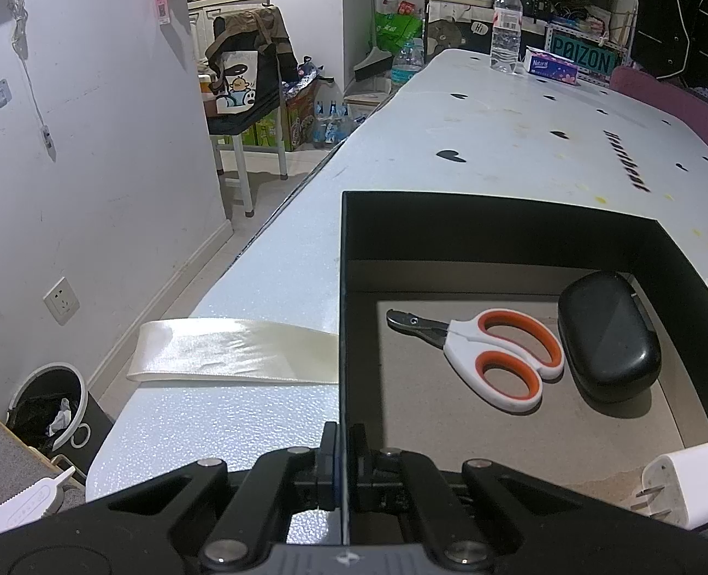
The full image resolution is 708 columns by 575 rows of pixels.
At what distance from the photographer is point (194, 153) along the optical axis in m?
1.20

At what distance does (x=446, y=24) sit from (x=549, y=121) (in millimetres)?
1598

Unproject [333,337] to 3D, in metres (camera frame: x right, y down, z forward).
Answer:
(-0.011, 0.026, 0.212)

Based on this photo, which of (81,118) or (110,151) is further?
(110,151)

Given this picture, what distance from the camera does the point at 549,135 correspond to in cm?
47.5

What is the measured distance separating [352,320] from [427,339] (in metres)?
0.04

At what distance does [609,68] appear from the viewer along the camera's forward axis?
144.8 cm

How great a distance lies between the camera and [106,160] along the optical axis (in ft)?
2.85

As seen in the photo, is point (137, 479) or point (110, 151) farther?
point (110, 151)

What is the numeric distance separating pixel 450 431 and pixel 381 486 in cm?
9.4

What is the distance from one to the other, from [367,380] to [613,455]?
132mm

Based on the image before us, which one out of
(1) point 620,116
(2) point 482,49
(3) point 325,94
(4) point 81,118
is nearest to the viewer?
(1) point 620,116

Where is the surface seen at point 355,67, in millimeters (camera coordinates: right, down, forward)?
(12, -1202, 1990)

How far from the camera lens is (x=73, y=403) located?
74.8 cm

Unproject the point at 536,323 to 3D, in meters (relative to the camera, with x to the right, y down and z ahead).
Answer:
(0.102, 0.018, 0.211)

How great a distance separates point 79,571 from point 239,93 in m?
1.44

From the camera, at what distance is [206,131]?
122.2 centimetres

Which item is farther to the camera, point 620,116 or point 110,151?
point 110,151

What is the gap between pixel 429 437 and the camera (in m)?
0.17

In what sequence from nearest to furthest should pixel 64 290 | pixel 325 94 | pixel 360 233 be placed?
pixel 360 233 → pixel 64 290 → pixel 325 94

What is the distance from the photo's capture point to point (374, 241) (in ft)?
0.70

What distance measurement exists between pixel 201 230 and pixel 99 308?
19.03 inches

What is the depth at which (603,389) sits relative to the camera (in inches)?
6.69
